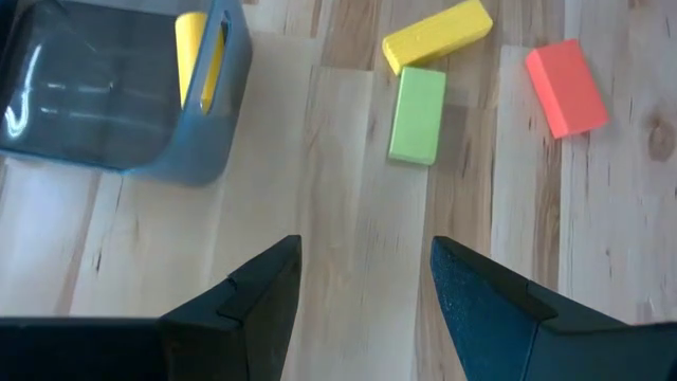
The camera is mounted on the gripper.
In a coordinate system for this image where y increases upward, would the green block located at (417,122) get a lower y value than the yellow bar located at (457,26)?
yes

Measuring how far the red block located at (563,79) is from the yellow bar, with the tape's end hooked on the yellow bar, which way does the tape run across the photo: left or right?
right

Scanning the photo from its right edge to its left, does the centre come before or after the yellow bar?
after

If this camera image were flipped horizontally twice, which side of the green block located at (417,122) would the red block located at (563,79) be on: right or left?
right

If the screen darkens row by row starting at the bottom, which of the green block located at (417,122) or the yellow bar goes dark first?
the green block

